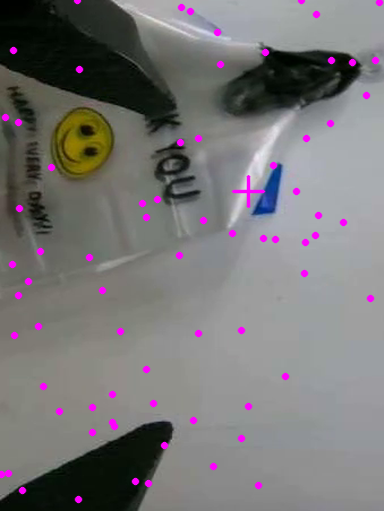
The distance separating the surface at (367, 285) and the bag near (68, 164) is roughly 31 centimeters.
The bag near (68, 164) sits 45 centimeters from the camera.
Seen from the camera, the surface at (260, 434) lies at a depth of 47 centimeters.
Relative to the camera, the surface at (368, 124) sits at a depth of 42 centimeters.
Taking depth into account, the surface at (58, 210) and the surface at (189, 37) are 23 centimeters apart.
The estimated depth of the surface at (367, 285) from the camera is 44 centimeters.
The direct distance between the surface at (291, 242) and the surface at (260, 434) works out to 24 centimeters.
